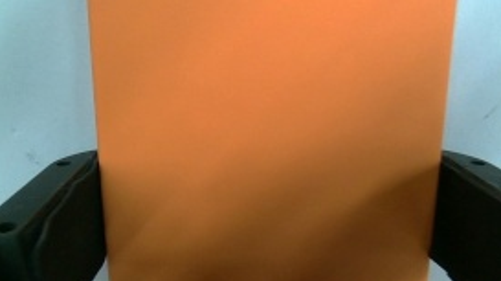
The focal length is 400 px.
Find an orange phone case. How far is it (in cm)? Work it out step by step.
Location: (270, 56)
Opposite edges: (101, 172), (435, 172)
Apparent size = 435 - 101 = 334 px
Physical size ≈ 6.9 cm
Depth = focal length * physical size / apparent size = 400 * 6.9 / 334 = 8.3 cm
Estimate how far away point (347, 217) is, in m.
0.084
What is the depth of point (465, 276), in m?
0.077
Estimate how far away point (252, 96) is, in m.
0.078
